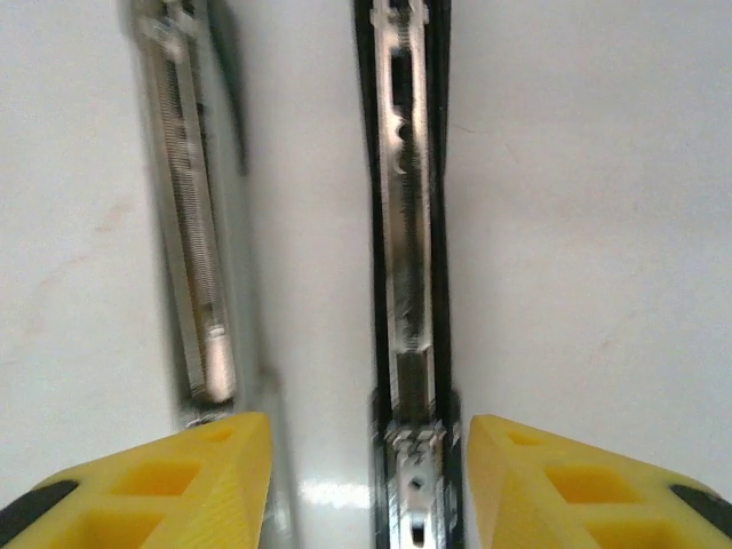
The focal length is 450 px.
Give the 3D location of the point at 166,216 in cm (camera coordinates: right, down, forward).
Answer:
(-6.0, -1.8, 13.7)

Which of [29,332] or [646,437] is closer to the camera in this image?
[646,437]

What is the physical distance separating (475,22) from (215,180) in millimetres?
96

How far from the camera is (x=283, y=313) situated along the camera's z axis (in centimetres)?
16.4

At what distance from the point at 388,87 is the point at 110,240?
12.0cm

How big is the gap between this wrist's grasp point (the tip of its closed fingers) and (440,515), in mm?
61

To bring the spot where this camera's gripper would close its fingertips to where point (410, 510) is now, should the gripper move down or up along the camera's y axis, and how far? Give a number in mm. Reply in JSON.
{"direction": "down", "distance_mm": 38}

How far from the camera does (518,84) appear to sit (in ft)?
0.471

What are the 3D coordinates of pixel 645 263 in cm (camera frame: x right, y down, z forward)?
(9.2, -0.4, 14.5)

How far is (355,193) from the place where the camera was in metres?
0.155

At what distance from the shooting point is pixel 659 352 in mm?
148

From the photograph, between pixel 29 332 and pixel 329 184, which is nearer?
pixel 329 184

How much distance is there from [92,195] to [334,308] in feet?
0.332

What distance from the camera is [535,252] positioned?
0.149m

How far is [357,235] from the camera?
0.514 ft

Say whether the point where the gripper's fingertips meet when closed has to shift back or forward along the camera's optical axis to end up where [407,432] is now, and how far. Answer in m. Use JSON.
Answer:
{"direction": "forward", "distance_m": 0.040}

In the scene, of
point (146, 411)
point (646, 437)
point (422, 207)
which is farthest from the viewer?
point (146, 411)

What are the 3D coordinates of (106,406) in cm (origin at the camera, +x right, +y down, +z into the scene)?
(-10.3, 5.3, 17.9)

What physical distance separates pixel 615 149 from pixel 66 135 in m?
0.193

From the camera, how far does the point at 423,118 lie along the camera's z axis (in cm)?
12.2

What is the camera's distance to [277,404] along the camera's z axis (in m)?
0.167

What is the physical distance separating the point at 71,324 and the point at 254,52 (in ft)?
0.413

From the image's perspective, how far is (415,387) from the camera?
5.22 inches

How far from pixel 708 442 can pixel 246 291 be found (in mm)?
164

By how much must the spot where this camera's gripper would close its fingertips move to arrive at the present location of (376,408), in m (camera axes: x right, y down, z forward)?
(0.003, 0.008, 0.046)

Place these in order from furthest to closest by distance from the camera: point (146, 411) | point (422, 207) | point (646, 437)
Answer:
point (146, 411), point (646, 437), point (422, 207)

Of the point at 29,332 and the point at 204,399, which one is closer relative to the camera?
the point at 204,399
